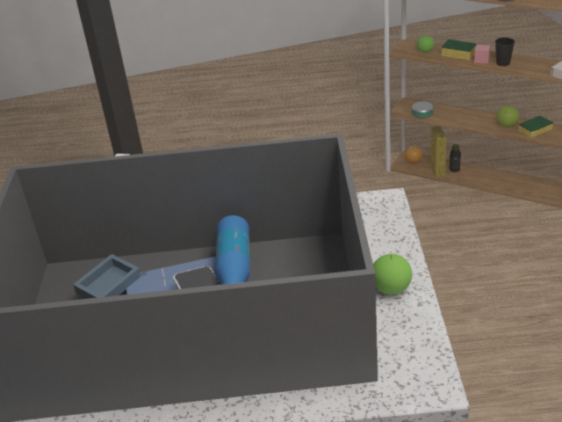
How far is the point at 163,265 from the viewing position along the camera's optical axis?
59.94 inches

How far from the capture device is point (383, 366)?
126.5 cm

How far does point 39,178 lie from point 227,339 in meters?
0.517

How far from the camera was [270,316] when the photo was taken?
45.20 inches

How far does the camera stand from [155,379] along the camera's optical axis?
1209 millimetres

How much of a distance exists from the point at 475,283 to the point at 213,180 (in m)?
1.479

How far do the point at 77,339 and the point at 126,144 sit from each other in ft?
5.827

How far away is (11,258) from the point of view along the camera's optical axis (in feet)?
4.491

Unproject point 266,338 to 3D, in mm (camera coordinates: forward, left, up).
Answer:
(1173, 21, -187)

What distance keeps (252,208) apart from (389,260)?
0.963ft

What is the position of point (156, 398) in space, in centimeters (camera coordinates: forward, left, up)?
(123.3, 19.2, -28.9)

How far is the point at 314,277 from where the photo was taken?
1118 mm

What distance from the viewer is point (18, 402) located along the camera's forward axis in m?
1.220

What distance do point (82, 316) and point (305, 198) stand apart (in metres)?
0.525

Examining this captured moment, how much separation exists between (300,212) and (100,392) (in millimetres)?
514

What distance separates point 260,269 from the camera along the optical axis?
148.7 centimetres

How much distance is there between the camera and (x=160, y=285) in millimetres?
1423

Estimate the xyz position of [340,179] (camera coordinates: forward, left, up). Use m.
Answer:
(1.462, -0.109, 0.058)
